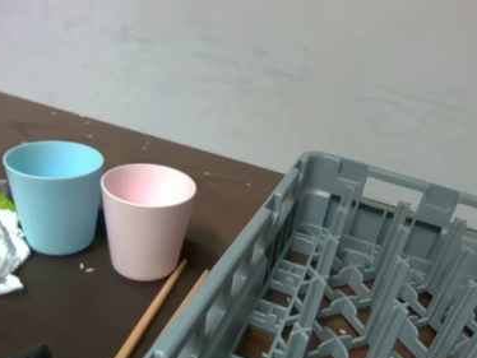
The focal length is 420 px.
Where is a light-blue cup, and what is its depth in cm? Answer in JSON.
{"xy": [52, 167], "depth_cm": 37.1}
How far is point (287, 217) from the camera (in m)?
0.402
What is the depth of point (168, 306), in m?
0.336
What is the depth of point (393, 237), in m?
0.415
